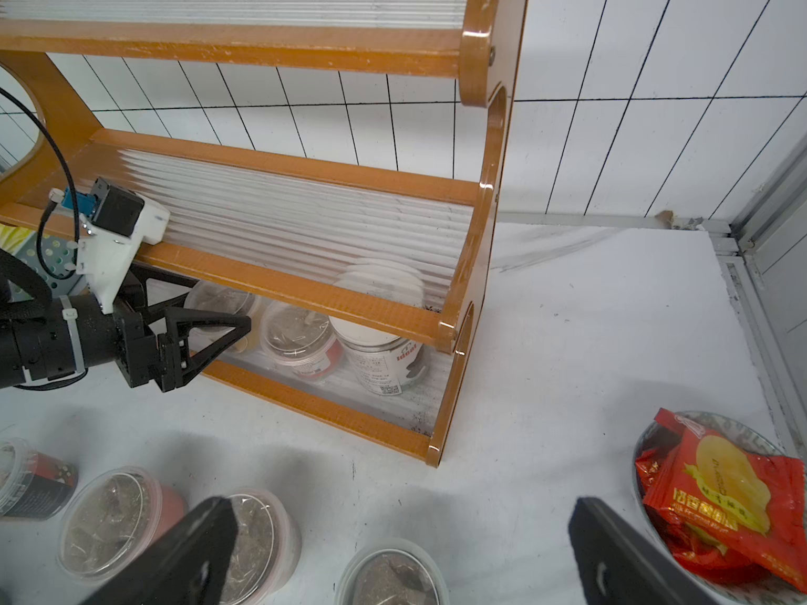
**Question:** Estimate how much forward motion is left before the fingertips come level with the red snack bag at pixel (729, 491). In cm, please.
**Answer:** 10.6 centimeters

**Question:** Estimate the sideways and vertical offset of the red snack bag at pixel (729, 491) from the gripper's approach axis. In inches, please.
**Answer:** right 8.9 inches, down 4.8 inches

